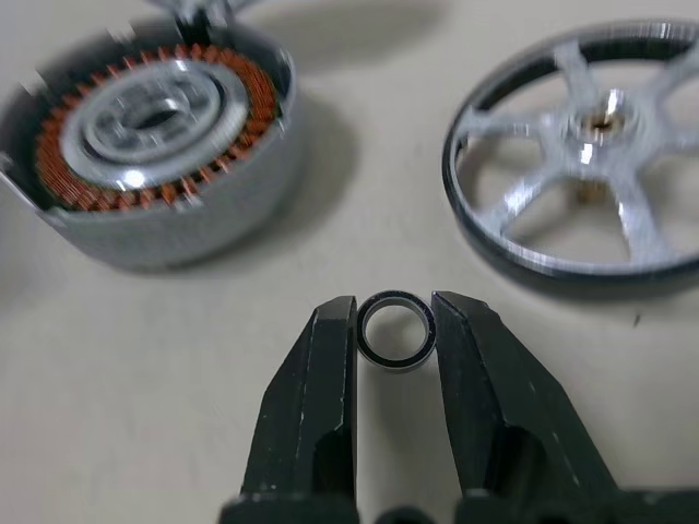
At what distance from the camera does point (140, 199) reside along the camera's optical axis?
0.397 feet

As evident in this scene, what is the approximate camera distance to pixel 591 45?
124 mm

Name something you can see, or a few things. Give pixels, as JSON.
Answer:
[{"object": "tiny ring", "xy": [395, 331]}]

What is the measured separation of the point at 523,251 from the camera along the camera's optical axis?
10.9 centimetres

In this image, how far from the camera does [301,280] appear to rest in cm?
12.9

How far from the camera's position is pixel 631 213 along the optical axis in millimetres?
100

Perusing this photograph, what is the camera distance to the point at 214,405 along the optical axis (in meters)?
0.113

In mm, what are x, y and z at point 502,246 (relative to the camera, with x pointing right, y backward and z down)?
(41, -110, -4)

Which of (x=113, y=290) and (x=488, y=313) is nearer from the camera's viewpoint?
(x=488, y=313)

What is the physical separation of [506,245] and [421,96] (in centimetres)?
8.0

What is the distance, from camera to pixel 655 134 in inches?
4.15

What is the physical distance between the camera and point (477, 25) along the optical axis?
181 mm

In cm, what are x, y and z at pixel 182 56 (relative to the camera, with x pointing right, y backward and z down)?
(-5.7, -14.9, -7.3)

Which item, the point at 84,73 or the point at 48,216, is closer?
the point at 48,216

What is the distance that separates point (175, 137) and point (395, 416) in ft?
0.336

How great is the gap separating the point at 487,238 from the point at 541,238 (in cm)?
2.4

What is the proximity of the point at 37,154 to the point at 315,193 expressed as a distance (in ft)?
0.292

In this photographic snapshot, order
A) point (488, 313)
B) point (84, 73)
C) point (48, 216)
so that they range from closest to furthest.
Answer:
point (488, 313) < point (48, 216) < point (84, 73)
